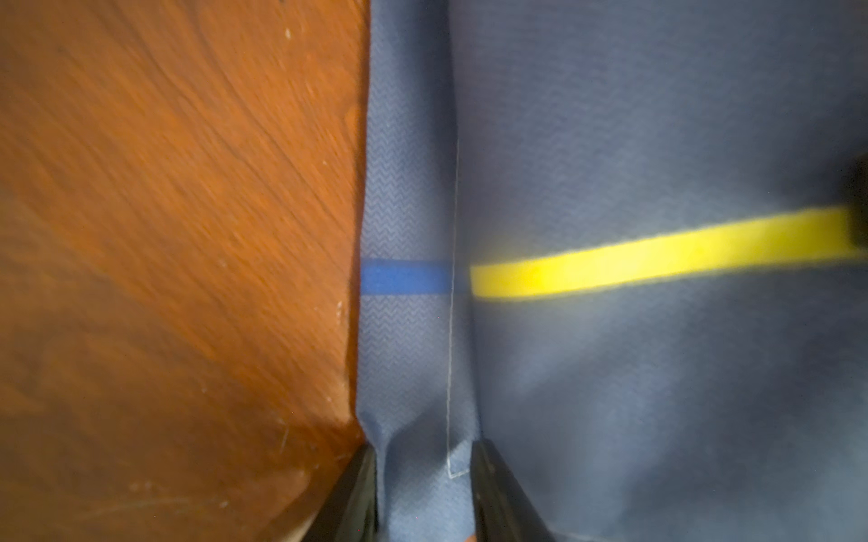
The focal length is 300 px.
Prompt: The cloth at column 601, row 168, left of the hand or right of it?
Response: right

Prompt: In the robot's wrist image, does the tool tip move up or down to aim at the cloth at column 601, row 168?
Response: up

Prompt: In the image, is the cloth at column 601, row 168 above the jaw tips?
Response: yes

